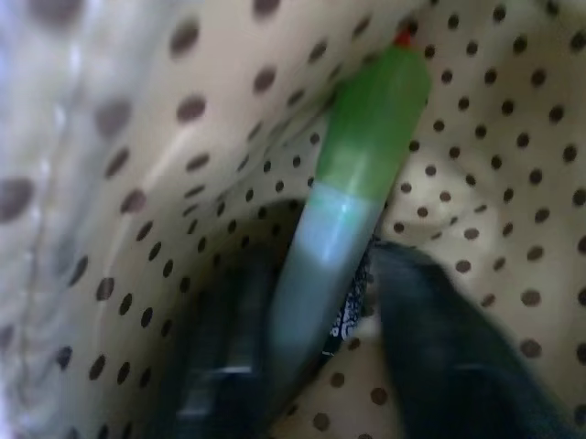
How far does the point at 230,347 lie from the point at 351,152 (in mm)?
53

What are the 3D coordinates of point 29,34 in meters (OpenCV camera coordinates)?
(-0.034, -0.025, 0.047)

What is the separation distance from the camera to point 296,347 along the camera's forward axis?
87 mm

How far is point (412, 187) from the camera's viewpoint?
0.367 feet

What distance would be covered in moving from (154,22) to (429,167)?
8.7 cm

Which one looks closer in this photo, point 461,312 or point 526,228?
point 461,312

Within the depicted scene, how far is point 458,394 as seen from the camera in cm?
6.0

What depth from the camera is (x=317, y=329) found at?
90 millimetres

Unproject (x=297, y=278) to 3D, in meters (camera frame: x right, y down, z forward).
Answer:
(0.002, 0.014, 0.089)

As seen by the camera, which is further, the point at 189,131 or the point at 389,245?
the point at 389,245

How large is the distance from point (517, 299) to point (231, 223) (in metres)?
0.080

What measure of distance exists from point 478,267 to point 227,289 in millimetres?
74

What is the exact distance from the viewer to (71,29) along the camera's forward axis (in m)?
0.048

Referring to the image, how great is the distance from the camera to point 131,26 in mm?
50

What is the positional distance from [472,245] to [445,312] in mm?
48

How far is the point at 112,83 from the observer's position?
53 millimetres

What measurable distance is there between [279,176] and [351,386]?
6.3 cm

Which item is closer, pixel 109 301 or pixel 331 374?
pixel 109 301

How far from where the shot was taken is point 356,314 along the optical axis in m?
0.099

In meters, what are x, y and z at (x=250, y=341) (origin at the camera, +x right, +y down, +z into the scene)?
(-0.006, 0.021, 0.062)

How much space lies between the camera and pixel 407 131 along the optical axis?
0.293 ft
